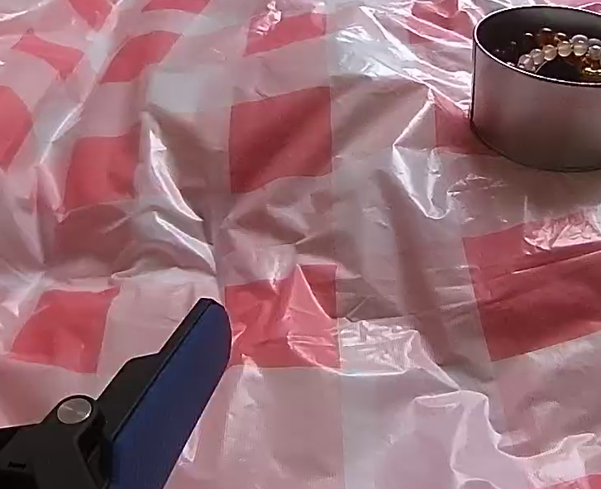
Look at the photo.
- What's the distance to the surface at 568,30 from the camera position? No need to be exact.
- 0.25 metres
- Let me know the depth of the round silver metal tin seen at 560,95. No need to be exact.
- 0.20 metres
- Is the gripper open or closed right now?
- I can't tell for sure, since only one finger is in view.
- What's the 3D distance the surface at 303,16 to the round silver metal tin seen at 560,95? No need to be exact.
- 0.21 metres
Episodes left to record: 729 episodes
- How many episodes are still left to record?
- There are 729 episodes left to record.
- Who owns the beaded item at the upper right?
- Can't tell from the photo
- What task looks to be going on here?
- Unclear, maybe reaching toward the table items
